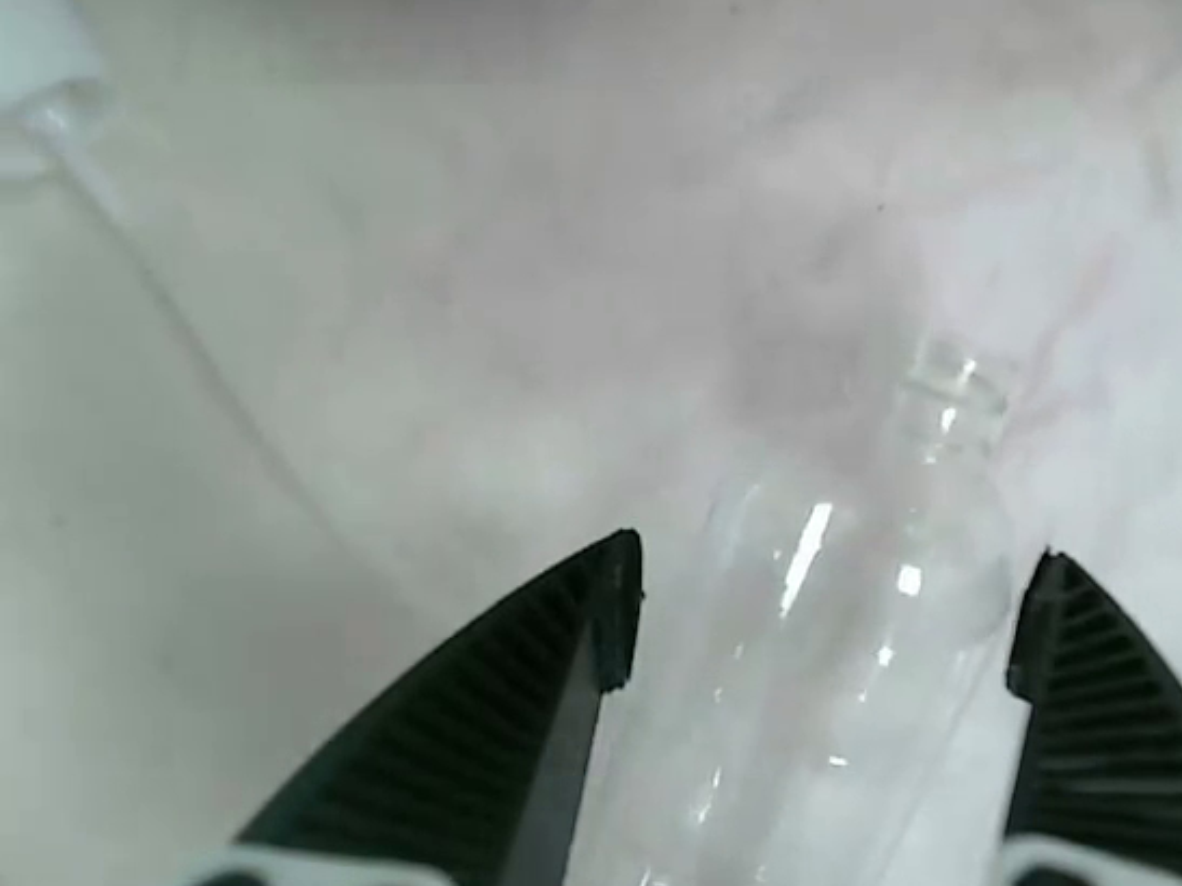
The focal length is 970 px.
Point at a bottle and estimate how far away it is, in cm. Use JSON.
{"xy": [843, 614], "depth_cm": 15.6}
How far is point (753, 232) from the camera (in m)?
0.142
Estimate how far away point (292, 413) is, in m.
0.156
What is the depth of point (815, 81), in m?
0.136
